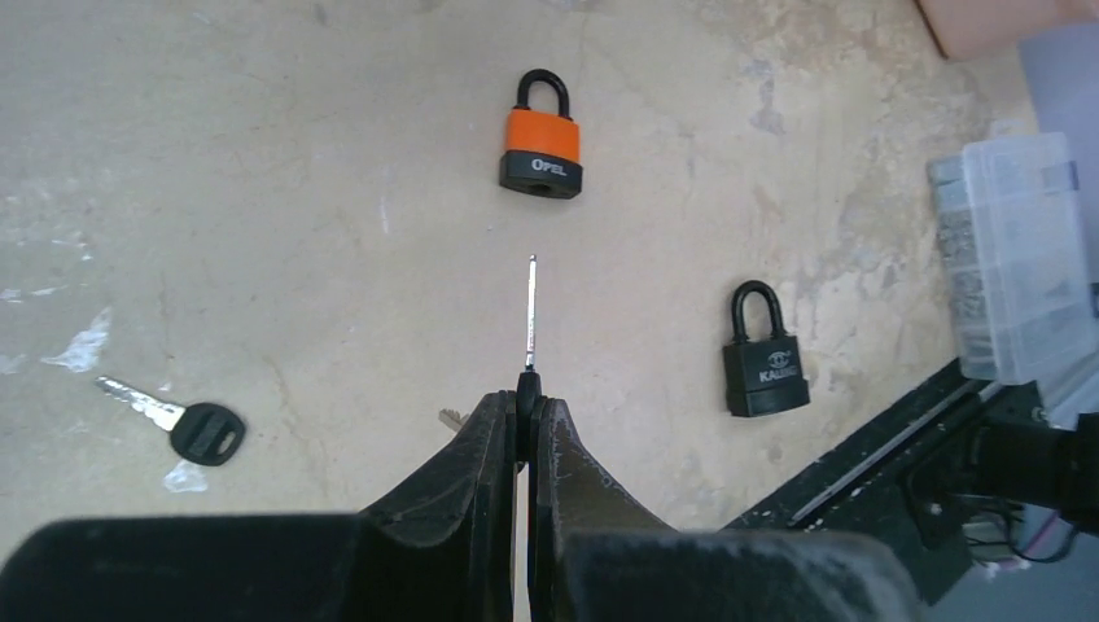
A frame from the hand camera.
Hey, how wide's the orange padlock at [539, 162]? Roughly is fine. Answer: 4 cm
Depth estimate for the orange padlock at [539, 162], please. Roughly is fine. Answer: 31 cm
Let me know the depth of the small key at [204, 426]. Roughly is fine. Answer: 25 cm
